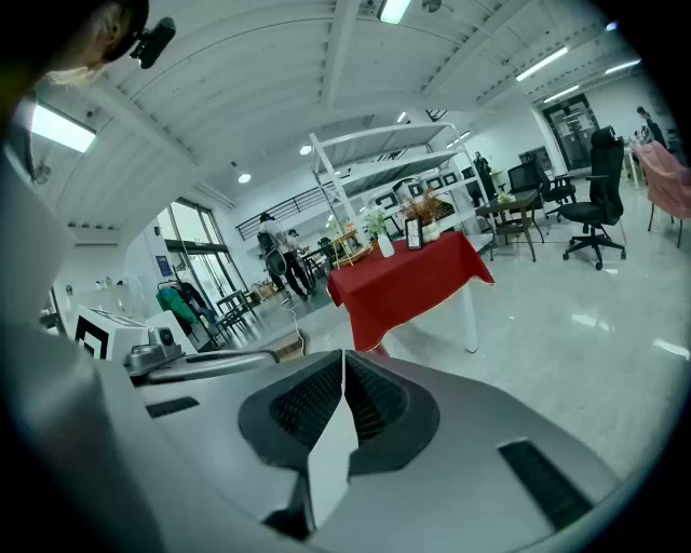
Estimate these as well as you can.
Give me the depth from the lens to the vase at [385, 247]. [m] 0.84
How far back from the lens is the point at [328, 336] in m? 1.78
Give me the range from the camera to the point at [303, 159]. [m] 5.45
